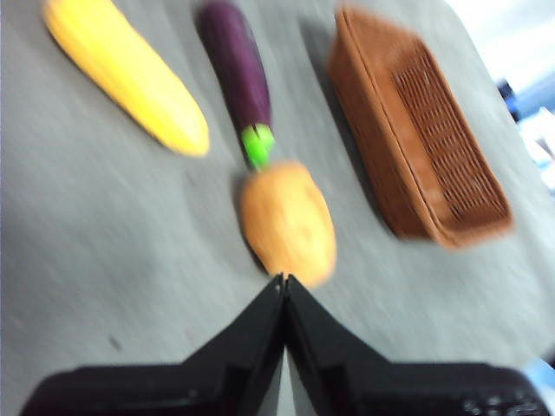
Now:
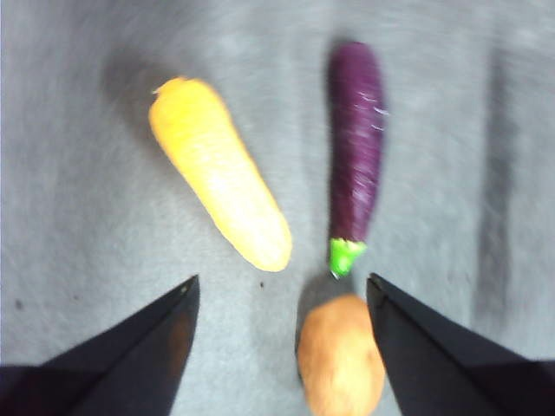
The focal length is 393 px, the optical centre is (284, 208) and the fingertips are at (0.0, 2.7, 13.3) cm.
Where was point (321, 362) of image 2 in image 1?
[270, 211]
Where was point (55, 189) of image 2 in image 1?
out of view
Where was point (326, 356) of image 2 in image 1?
[273, 203]
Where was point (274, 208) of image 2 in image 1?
[186, 92]
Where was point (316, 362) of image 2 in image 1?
[265, 217]
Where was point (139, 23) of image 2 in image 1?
out of view
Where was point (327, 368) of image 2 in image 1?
[277, 211]
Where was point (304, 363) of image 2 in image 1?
[255, 231]
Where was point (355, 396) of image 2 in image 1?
[311, 223]
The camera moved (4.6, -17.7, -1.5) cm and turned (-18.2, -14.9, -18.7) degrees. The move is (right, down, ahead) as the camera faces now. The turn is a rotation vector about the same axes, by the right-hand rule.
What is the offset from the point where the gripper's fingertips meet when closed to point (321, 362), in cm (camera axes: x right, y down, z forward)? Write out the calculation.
Same point in image 1: (270, 211)
Lens distortion: small
Without the rotation = (270, 211) rotated by (18.2, 14.9, 18.7) degrees = (396, 95)
Shift in y = 95 - 362 = -267 px
Pixels from centre = 95 - 208 = -113 px
Depth = (focal length · move down - pixels from centre · move ahead) / shift = (393 · (-17.7) - (-113) · (-1.5)) / (-267) = (-6956.1 - 169.5) / (-267) = -7125.6 / (-267) = 26.7 cm
Right of the camera = (x - centre x) · depth / focal length = (321 - 284) · 26.7 / 393 = 2.5 cm
Down from the camera = (y - centre y) · depth / focal length = (362 - 208) · 26.7 / 393 = 10.5 cm
From the fingertips = (right, down, depth) - fingertips = (2.5, 10.5, 26.7) - (0.0, 2.7, 13.3) = (2.5, 7.8, 13.4) cm
Is that point where the fingertips would close? no
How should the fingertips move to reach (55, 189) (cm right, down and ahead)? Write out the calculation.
Same point in image 1: out of view, so can't triangulate
Depth ≈ 23.0 cm
Right of the camera = (x - centre x) · depth / focal length = (55 - 284) · 23.0 / 393 = -13.4 cm
Down from the camera = (y - centre y) · depth / focal length = (189 - 208) · 23.0 / 393 = -1.1 cm
From the fingertips = (right, down, depth) - fingertips = (-13.4, -1.1, 23.0) - (0.0, 2.7, 13.3) = (-13.4, -3.8, 9.7) cm
Is that point where the fingertips would close? no
